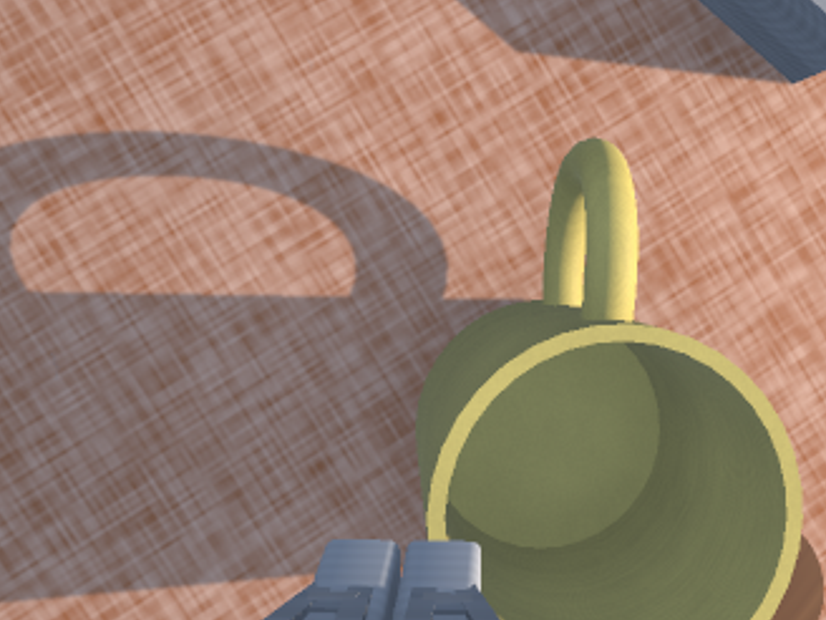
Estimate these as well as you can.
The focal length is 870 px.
The axial distance from the jaws to the mug at (x=608, y=470) is thirteen centimetres.
From the end effector fingertips to the spot at (x=411, y=84) it is sixteen centimetres.
The side-to-side move that centers the gripper on the mug at (x=608, y=470) is three centimetres right.
The sideways correction needed to align the end effector with the spot at (x=565, y=409) is two centimetres right.
